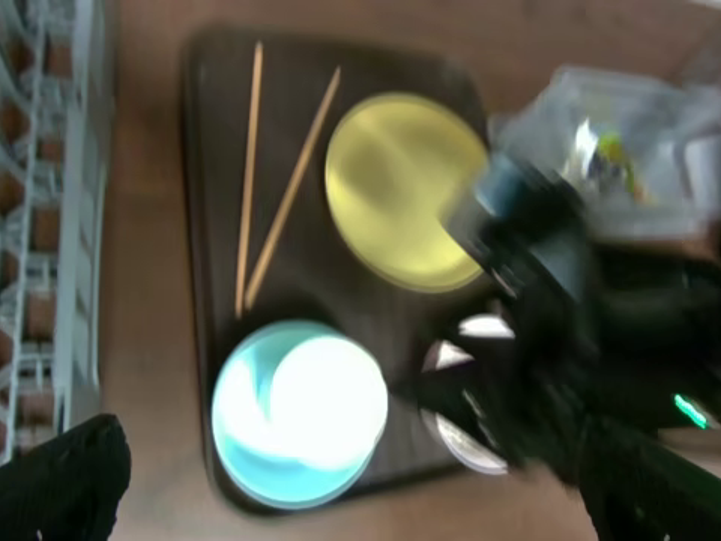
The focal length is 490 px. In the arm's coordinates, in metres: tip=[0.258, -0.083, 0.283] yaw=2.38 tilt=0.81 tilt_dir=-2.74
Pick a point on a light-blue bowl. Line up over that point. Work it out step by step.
Light-blue bowl: at (274, 478)
Where the gripper would land: (193, 415)
Error right in the image ≈ 0.056 m
Error up in the image ≈ -0.042 m
Image right, in the arm's axes = (cos(yaw), sin(yaw)) = (cos(2.38), sin(2.38)) = (-0.724, 0.690)
Image up, in the arm's axes = (-sin(yaw), cos(yaw)) = (-0.690, -0.724)
Move = error right * image right + error up * image up = 0.056 * (-0.724, 0.690) + (-0.042) * (-0.690, -0.724) = (-0.012, 0.069) m
Goal = tip + move = (0.258, -0.083) + (-0.012, 0.069) = (0.246, -0.014) m
Distance to move = sqrt((-0.012)^2 + 0.069^2) = 0.070 m
Lined up already (within 0.02 m)? 0.070 >= 0.02, so no
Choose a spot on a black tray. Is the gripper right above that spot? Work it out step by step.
Black tray: at (320, 287)
Where the gripper would land: (193, 415)
Error right in the image ≈ 0.094 m
Error up in the image ≈ 0.105 m
Image right, in the arm's axes = (cos(yaw), sin(yaw)) = (cos(2.38), sin(2.38)) = (-0.724, 0.690)
Image up, in the arm's axes = (-sin(yaw), cos(yaw)) = (-0.690, -0.724)
Move = error right * image right + error up * image up = 0.094 * (-0.724, 0.690) + 0.105 * (-0.690, -0.724) = (-0.141, -0.011) m
Goal = tip + move = (0.258, -0.083) + (-0.141, -0.011) = (0.117, -0.094) m
Distance to move = sqrt((-0.141)^2 + (-0.011)^2) = 0.141 m
Lined up (within 0.02 m)? 0.141 >= 0.02, so no
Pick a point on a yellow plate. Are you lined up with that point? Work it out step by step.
Yellow plate: at (407, 158)
Where the gripper would land: (193, 415)
Error right in the image ≈ 0.177 m
Error up in the image ≈ 0.242 m
Image right, in the arm's axes = (cos(yaw), sin(yaw)) = (cos(2.38), sin(2.38)) = (-0.724, 0.690)
Image up, in the arm's axes = (-sin(yaw), cos(yaw)) = (-0.690, -0.724)
Move = error right * image right + error up * image up = 0.177 * (-0.724, 0.690) + 0.242 * (-0.690, -0.724) = (-0.295, -0.053) m
Goal = tip + move = (0.258, -0.083) + (-0.295, -0.053) = (-0.037, -0.136) m
Distance to move = sqrt((-0.295)^2 + (-0.053)^2) = 0.300 m
Lined up (within 0.02 m)? 0.300 >= 0.02, so no
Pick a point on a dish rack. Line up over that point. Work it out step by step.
Dish rack: at (17, 350)
Where the gripper would land: (193, 415)
Error right in the image ≈ -0.116 m
Error up in the image ≈ 0.040 m
Image right, in the arm's axes = (cos(yaw), sin(yaw)) = (cos(2.38), sin(2.38)) = (-0.724, 0.690)
Image up, in the arm's axes = (-sin(yaw), cos(yaw)) = (-0.690, -0.724)
Move = error right * image right + error up * image up = -0.116 * (-0.724, 0.690) + 0.040 * (-0.690, -0.724) = (0.056, -0.109) m
Goal = tip + move = (0.258, -0.083) + (0.056, -0.109) = (0.314, -0.192) m
Distance to move = sqrt(0.056^2 + (-0.109)^2) = 0.123 m
Lined up already (within 0.02 m)? 0.123 >= 0.02, so no
